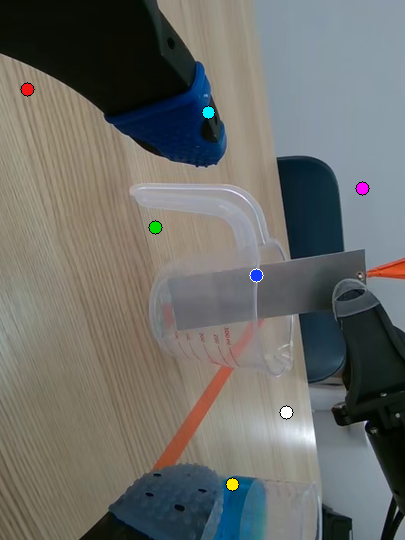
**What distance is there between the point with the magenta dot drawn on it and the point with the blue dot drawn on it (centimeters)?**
roughly 98.7 cm

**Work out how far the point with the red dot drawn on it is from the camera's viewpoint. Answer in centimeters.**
roughly 18.8 cm

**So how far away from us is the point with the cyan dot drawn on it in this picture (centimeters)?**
roughly 9.0 cm

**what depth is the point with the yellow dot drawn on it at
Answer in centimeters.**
roughly 33.5 cm

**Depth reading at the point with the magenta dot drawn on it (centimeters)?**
roughly 107.1 cm

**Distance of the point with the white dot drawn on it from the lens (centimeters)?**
roughly 57.6 cm

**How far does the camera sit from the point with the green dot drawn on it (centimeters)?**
roughly 28.1 cm

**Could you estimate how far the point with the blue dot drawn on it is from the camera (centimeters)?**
roughly 21.5 cm

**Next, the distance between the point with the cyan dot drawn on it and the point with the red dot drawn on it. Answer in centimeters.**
roughly 14.2 cm

